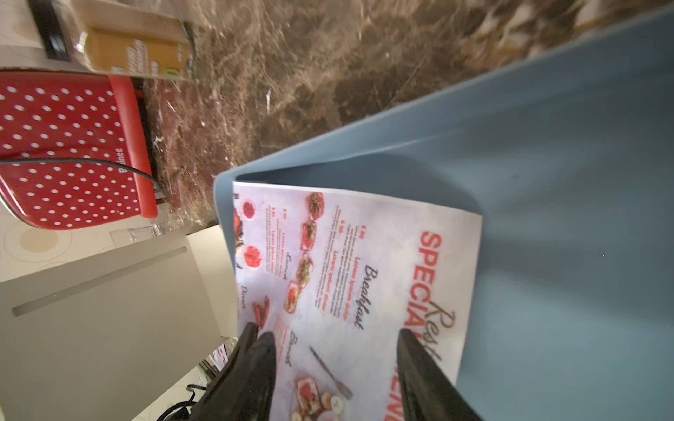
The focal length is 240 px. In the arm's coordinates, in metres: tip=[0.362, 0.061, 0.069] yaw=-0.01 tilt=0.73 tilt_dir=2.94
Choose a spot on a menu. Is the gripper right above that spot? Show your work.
Menu: at (354, 265)
Where the gripper would land: (373, 307)
Error right in the image ≈ -0.016 m
Error up in the image ≈ 0.013 m
Image right, in the arm's axes = (cos(yaw), sin(yaw)) = (cos(-0.01), sin(-0.01)) = (1.000, -0.010)
Image up, in the arm's axes = (-sin(yaw), cos(yaw)) = (0.010, 1.000)
Move = error right · image right + error up · image up = -0.016 · (1.000, -0.010) + 0.013 · (0.010, 1.000) = (-0.016, 0.013) m
New position = tip + move = (0.362, 0.061) + (-0.016, 0.013) = (0.346, 0.074) m
Distance to move = √((-0.016)² + 0.013²) = 0.021 m
Lined up (within 0.02 m)? 0.021 ≥ 0.02, so no
